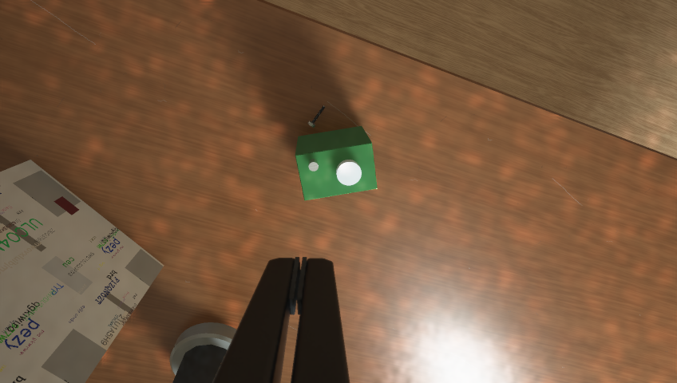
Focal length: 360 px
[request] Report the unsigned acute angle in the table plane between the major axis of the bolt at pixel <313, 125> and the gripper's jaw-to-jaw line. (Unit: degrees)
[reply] 54 deg
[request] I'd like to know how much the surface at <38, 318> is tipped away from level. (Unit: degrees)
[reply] 90 deg
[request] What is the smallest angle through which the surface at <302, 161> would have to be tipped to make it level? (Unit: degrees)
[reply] 0 deg
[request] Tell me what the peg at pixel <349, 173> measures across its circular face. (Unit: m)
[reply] 0.02 meters
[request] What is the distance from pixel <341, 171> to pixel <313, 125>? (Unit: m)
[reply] 0.07 meters
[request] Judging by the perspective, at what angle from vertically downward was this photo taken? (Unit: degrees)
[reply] 22 deg
